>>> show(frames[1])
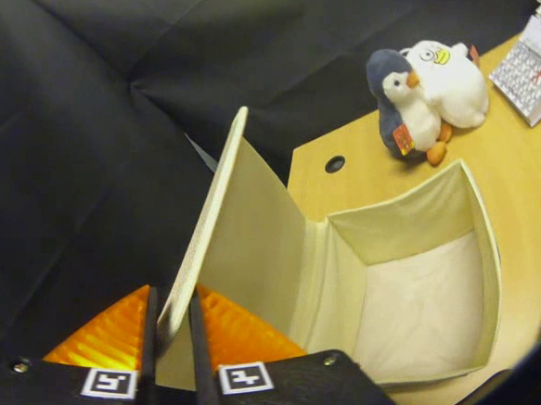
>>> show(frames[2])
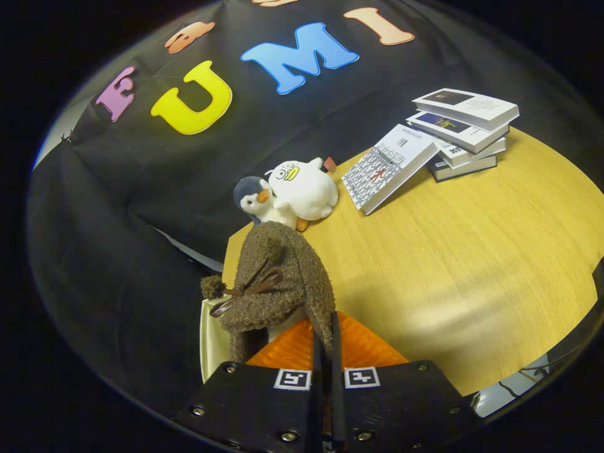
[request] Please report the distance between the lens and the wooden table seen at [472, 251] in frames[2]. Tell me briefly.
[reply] Close to 10.2in.
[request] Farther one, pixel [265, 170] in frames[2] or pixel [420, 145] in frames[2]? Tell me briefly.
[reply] I think pixel [265, 170] in frames[2].
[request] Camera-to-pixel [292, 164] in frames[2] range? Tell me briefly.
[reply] Close to 20.6in.
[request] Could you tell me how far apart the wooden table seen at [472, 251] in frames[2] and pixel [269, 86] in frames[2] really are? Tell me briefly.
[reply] Roughly 30.8in in a straight line.
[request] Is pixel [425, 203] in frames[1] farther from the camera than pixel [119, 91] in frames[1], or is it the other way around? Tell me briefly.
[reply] Pixel [119, 91] in frames[1] is deeper.
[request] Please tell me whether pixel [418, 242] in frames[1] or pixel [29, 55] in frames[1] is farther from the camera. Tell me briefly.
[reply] Pixel [29, 55] in frames[1] is further.
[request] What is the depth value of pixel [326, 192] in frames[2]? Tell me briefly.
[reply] The depth is 20.1in.
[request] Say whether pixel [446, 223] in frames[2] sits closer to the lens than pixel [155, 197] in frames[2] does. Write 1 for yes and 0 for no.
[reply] 1
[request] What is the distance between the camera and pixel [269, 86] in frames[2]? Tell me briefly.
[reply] Pixel [269, 86] in frames[2] sits about 21.5in away.
